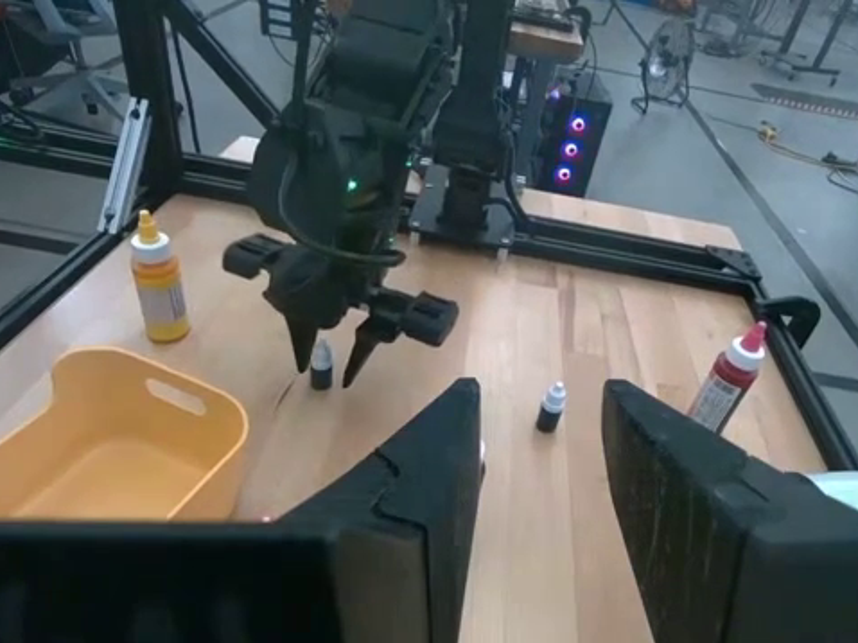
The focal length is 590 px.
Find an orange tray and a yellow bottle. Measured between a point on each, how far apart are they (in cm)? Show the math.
Orange tray: at (126, 455), depth ~ 40.7 cm
Yellow bottle: at (153, 261), depth ~ 45.8 cm
Gap in the image plane ~ 14.2 cm
Depth gap = 45.8 - 40.7 = 5.1 cm
Distance = sqrt(gap in the image plane**2 + depth gap**2) = sqrt(14.2**2 + 5.1**2) = 15.1 cm
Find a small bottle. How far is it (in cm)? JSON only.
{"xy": [731, 376], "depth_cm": 48.9}
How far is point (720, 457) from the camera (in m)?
0.073
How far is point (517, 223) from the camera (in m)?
0.737
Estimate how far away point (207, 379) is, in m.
0.479
